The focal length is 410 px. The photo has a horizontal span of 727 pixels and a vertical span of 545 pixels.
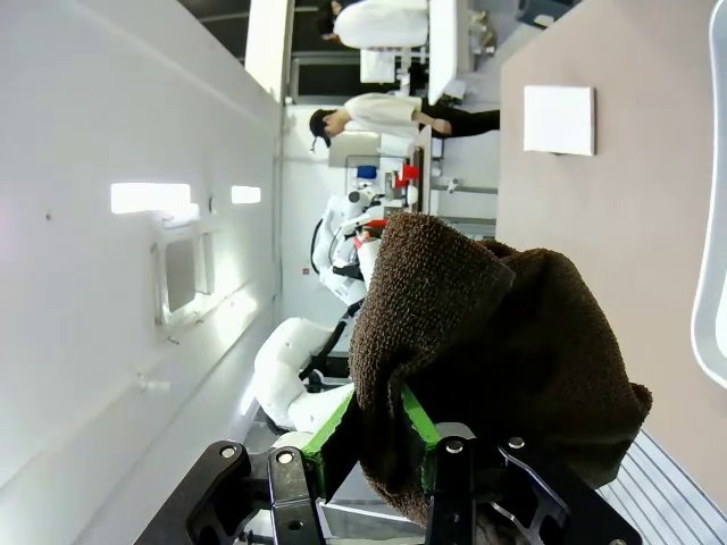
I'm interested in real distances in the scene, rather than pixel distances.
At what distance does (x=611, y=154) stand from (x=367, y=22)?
3513 mm

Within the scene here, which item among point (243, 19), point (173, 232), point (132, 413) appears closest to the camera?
point (132, 413)

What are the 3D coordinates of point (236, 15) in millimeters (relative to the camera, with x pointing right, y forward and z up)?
(-1852, 4989, 3876)

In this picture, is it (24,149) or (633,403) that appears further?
(24,149)

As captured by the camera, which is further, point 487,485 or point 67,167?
point 67,167

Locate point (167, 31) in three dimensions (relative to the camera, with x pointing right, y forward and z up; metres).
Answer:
(-1.368, 2.295, 1.742)

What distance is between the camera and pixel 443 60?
5.476 ft

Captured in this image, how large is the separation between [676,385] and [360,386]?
1.372 feet

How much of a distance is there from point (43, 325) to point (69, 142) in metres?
0.86

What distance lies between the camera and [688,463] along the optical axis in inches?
12.10

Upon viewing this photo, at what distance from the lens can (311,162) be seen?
594.2 cm

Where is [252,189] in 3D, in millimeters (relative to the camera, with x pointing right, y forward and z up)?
(-1307, 4692, 1084)

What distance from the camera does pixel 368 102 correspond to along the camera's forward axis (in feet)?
7.94

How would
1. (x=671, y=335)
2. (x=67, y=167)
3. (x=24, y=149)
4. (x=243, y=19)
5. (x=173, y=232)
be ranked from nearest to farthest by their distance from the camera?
(x=671, y=335) < (x=24, y=149) < (x=67, y=167) < (x=173, y=232) < (x=243, y=19)

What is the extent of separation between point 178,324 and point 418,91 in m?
3.57

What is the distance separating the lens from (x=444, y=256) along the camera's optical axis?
0.13 metres

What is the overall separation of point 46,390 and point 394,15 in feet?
12.30

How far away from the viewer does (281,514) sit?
79 millimetres

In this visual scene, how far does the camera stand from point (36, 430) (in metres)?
1.32

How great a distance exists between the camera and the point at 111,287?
2024mm

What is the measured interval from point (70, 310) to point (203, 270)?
1.73 m

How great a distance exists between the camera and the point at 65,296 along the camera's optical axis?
160.6 cm

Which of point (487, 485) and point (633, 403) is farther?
point (633, 403)
